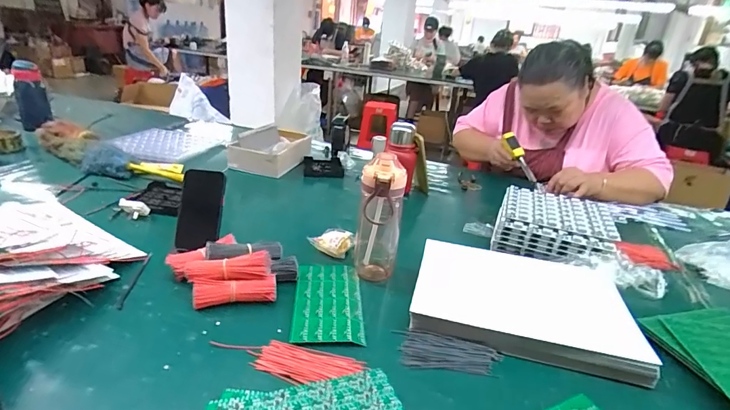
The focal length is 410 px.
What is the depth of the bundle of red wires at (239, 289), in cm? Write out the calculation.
Edges: (191, 294), (276, 288)
Actual size ≈ 13.0 cm
Size in the image = √((276 - 191)² + (294 - 288)²) = 85 px
Distance = focal length × actual size / size in the image = 410 × 13.0 / 85 = 62.7 cm
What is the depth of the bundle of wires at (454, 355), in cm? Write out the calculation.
Edges: (398, 347), (501, 359)
Actual size ≈ 14.3 cm
Size in the image = √((501 - 398)² + (359 - 347)²) = 104 px
Distance = focal length × actual size / size in the image = 410 × 14.3 / 104 = 56.4 cm
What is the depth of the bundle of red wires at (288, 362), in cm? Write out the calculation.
Edges: (210, 341), (351, 374)
Actual size ≈ 18.7 cm
Size in the image = √((351 - 210)² + (374 - 341)²) = 145 px
Distance = focal length × actual size / size in the image = 410 × 18.7 / 145 = 52.9 cm
